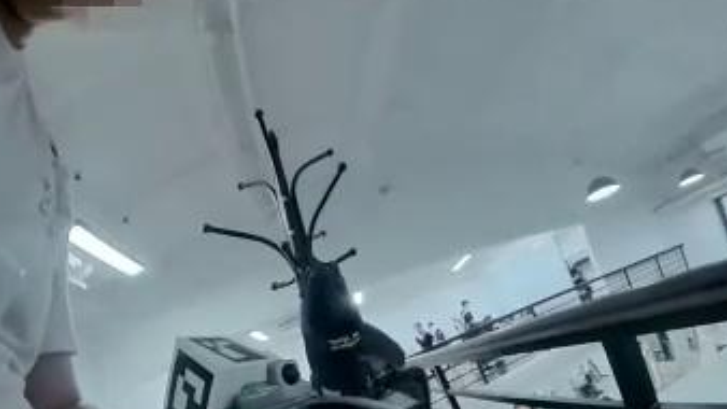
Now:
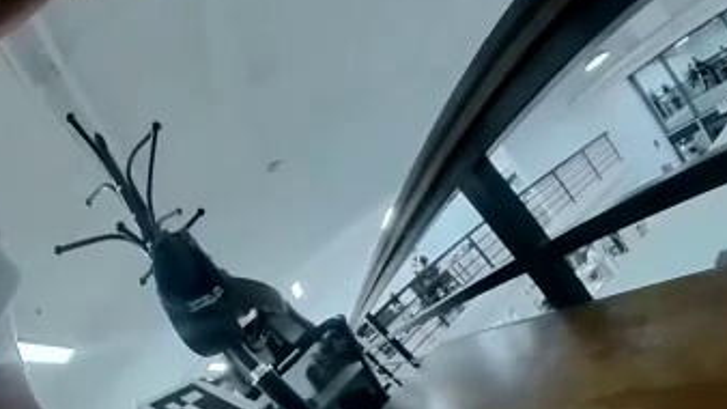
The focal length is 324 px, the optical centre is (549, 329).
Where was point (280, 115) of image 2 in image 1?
[403, 149]
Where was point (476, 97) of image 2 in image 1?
[655, 304]
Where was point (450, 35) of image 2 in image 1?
[568, 125]
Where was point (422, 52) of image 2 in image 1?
[540, 133]
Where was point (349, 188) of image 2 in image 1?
[440, 231]
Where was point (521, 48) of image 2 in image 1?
[708, 297]
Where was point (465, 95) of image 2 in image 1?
[646, 297]
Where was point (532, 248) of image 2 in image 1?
[645, 406]
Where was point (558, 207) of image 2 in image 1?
hidden
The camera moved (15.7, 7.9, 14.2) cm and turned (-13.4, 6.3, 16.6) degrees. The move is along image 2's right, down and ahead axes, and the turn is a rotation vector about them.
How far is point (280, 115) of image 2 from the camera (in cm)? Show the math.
Match in image 1: (403, 149)
Lens distortion: too large to triangulate
Depth ≈ 247.6 cm
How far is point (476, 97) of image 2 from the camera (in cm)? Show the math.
Match in image 1: (655, 304)
Lens distortion: too large to triangulate
Depth ≈ 31.6 cm
